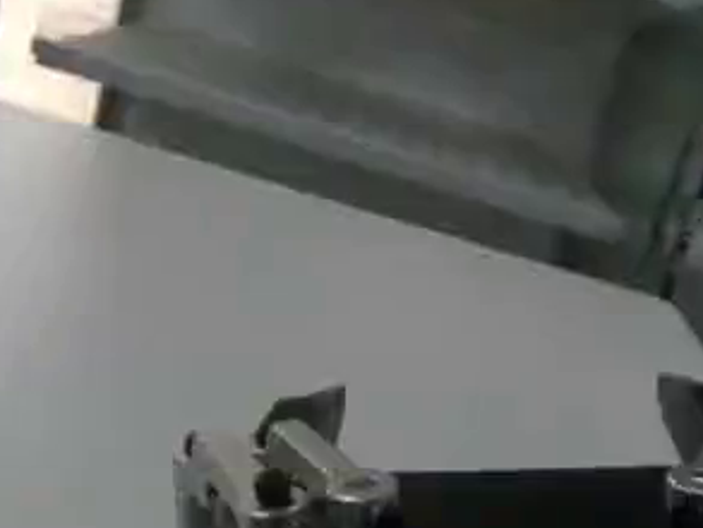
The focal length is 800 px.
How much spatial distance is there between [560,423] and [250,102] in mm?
904

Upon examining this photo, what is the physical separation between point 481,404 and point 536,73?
3.916ft

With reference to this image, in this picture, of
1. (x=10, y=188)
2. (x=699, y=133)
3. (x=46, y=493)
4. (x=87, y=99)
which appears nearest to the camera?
(x=46, y=493)

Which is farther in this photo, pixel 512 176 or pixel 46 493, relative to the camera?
pixel 512 176

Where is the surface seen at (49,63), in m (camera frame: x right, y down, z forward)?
(-0.428, -0.290, 1.223)

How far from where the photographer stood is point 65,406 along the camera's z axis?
325 millimetres

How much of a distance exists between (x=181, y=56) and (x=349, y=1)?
33.8 cm

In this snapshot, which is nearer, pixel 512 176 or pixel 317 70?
pixel 512 176

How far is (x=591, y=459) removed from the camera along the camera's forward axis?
0.379m

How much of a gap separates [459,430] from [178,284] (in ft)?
0.566

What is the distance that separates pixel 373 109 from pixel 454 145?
16.9 centimetres

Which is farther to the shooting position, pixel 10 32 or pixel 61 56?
pixel 10 32

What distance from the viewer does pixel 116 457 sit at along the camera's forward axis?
305 mm

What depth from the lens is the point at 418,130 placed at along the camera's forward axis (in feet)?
4.364

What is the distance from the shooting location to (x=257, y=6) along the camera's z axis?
59.79 inches

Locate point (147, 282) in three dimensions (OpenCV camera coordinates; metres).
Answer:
(-0.104, 0.009, 0.441)

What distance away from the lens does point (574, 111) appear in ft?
4.893

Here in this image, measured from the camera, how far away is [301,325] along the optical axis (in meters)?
0.439

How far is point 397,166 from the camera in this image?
46.67 inches

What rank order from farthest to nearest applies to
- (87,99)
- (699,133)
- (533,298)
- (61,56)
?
(87,99), (61,56), (699,133), (533,298)

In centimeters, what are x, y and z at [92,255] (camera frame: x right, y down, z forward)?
(-13.6, -0.5, 45.6)

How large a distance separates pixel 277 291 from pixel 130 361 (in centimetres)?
12.1

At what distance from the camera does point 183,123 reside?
157.2 cm
